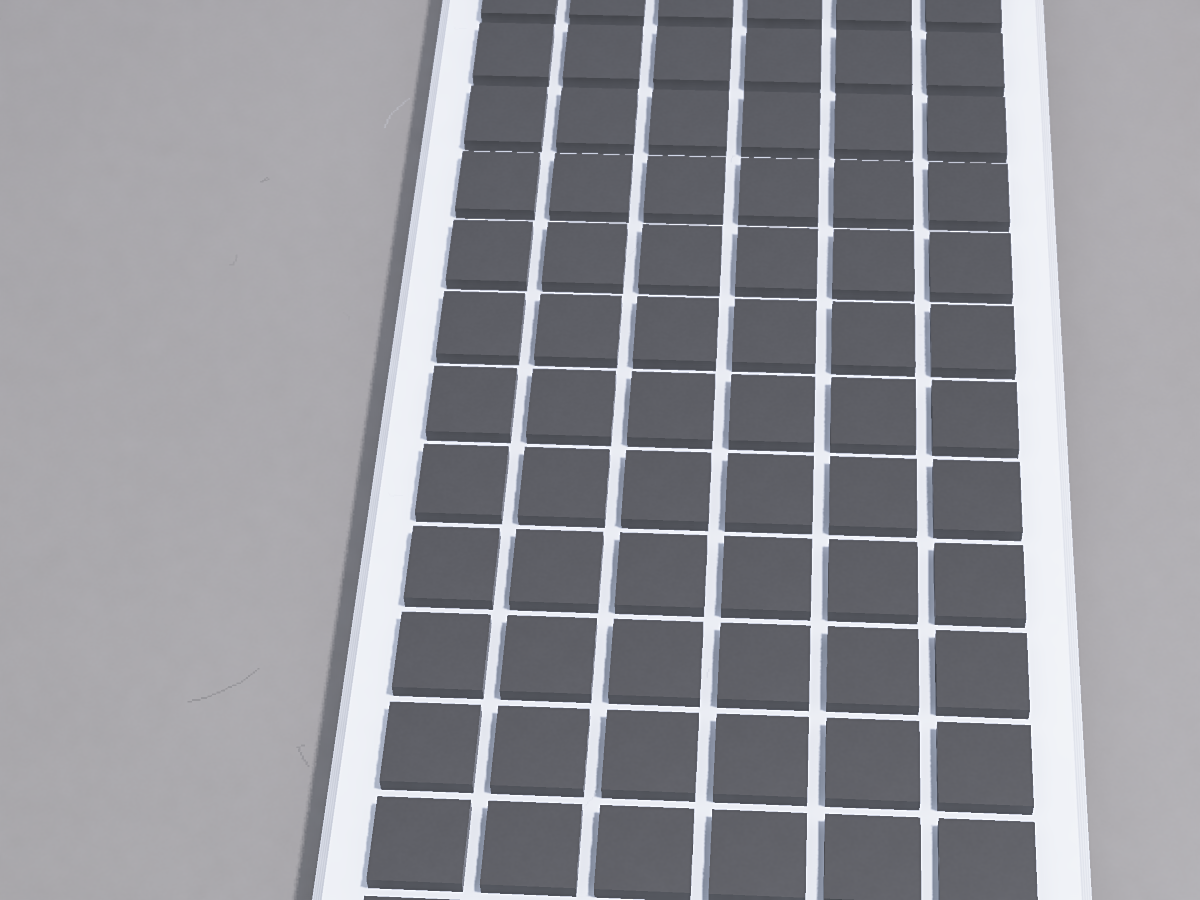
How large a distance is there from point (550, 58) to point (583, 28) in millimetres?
11

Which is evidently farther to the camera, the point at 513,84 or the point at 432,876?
the point at 513,84

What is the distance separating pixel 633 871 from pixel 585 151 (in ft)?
0.553

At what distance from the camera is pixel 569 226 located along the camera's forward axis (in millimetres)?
532

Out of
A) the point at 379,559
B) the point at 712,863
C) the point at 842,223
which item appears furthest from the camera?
the point at 842,223

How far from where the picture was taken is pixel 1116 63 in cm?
57.9

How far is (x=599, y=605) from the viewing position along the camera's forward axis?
1.571ft

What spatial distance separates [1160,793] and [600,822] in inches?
3.95

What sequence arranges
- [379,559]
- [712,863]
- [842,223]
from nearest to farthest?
[712,863] < [379,559] < [842,223]

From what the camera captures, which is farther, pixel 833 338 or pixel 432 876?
pixel 833 338

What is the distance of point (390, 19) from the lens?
0.595 m

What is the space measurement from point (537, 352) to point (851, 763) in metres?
0.108

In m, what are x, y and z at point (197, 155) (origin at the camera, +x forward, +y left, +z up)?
(0.571, 0.086, 0.063)

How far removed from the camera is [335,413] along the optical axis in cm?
52.6

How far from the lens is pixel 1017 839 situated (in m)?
0.444

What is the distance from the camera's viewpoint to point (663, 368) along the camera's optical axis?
0.512m

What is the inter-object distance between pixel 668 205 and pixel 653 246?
11 mm

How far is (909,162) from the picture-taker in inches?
21.23

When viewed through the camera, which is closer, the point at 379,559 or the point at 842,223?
the point at 379,559

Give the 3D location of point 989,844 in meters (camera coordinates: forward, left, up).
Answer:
(0.443, -0.065, -0.066)

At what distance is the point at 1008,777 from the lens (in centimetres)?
45.1

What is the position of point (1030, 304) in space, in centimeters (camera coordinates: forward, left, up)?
(51.9, -8.4, 2.8)

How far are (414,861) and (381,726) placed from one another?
2.9 centimetres
